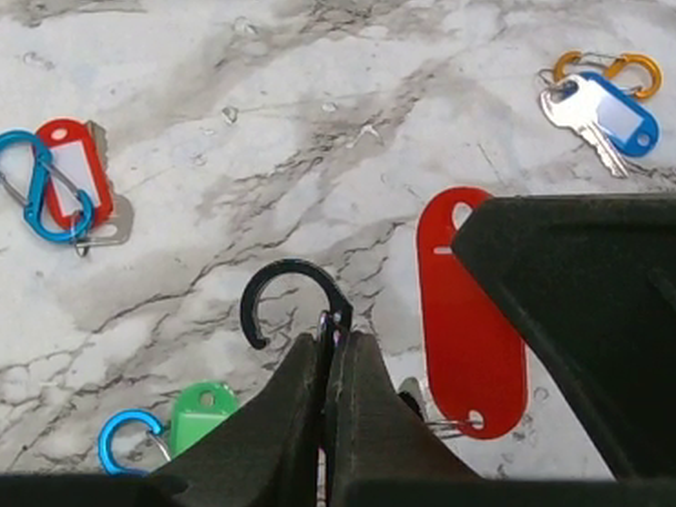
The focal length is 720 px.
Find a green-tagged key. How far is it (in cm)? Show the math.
Position in the image: (204, 405)
Endpoints: (168, 434), (226, 387)
Span in pixels = √((226 − 168)² + (434 − 387)²) = 75 px
True span ≈ 2.5 cm
Distance = focal length × true span ÷ span in pixels = 720 × 2.5 ÷ 75 = 24.0 cm
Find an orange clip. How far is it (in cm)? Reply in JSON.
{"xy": [613, 64], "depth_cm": 33.6}
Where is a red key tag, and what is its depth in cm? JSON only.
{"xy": [476, 360], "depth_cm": 13.8}
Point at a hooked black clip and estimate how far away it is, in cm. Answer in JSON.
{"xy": [265, 274], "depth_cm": 26.7}
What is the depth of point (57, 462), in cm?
23.3
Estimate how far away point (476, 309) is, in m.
0.134
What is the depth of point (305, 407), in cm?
10.0
